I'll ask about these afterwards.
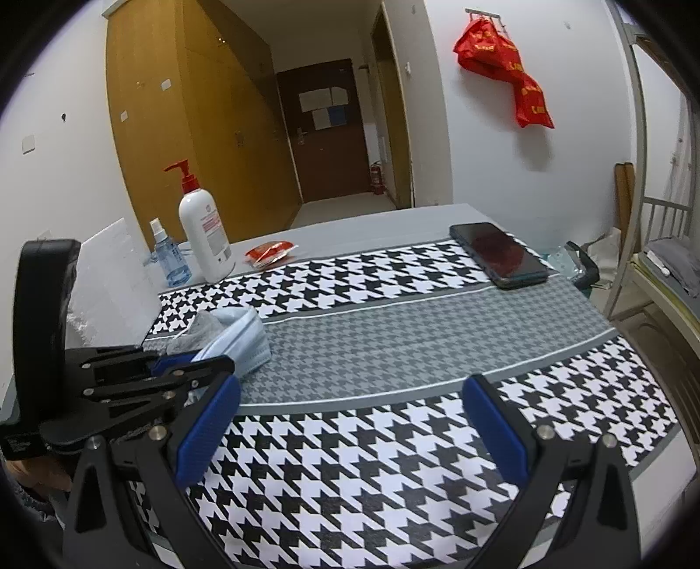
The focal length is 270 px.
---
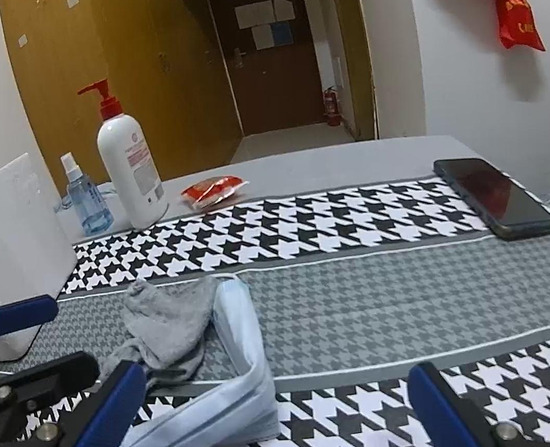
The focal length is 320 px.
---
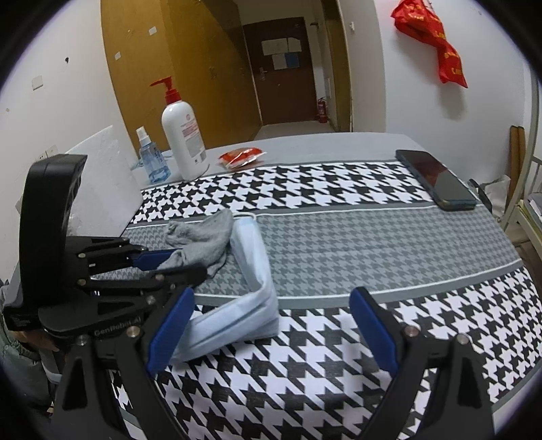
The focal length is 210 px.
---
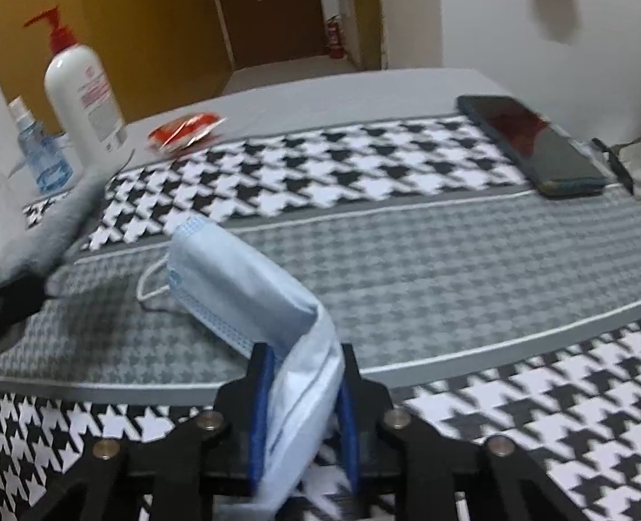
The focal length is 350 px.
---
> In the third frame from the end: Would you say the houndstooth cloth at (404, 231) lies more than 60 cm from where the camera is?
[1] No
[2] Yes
[1] No
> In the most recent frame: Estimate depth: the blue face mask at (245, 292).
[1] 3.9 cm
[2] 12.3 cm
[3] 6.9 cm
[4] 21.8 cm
[2] 12.3 cm
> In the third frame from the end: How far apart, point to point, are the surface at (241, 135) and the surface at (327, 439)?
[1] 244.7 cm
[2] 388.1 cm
[2] 388.1 cm
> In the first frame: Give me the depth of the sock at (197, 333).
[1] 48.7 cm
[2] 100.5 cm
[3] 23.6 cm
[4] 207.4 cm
[3] 23.6 cm
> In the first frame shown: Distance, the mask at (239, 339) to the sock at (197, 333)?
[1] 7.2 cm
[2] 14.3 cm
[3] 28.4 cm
[1] 7.2 cm
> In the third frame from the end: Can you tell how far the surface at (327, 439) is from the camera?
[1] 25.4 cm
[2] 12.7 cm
[2] 12.7 cm
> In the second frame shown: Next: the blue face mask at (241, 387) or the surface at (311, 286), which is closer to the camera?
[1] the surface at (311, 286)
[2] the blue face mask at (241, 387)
[2] the blue face mask at (241, 387)
